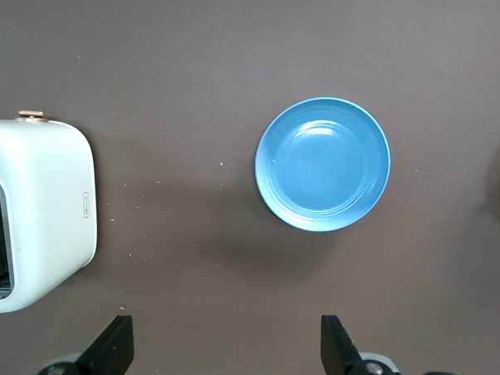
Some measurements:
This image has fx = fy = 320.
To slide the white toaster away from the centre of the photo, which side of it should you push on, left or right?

Right

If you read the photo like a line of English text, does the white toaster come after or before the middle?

Before

